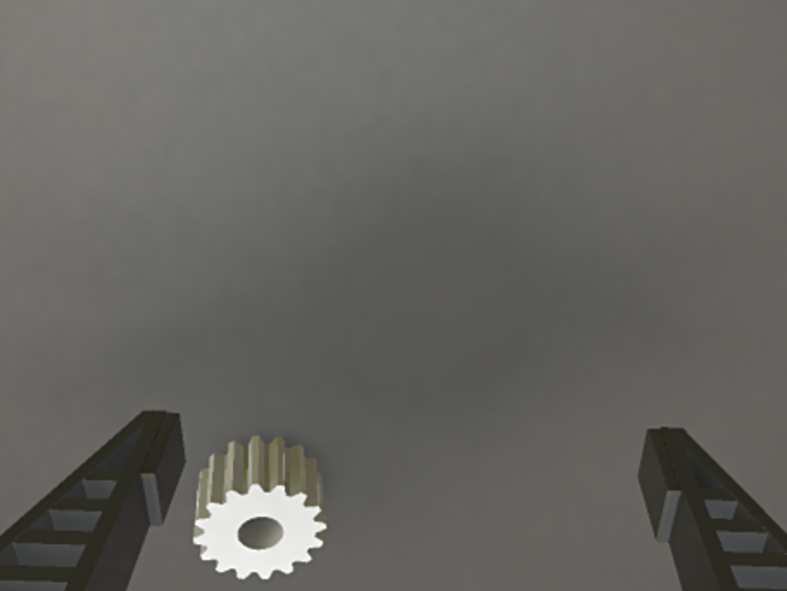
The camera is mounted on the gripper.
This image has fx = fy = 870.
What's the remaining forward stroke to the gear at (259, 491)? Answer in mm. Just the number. 26
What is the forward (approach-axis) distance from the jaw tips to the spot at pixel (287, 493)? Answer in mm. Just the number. 28
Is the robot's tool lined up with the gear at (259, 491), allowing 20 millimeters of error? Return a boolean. false
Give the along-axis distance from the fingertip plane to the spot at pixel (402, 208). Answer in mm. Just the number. 46
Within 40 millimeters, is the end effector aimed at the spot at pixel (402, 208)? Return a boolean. true
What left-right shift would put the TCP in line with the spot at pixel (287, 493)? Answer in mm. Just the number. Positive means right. -27
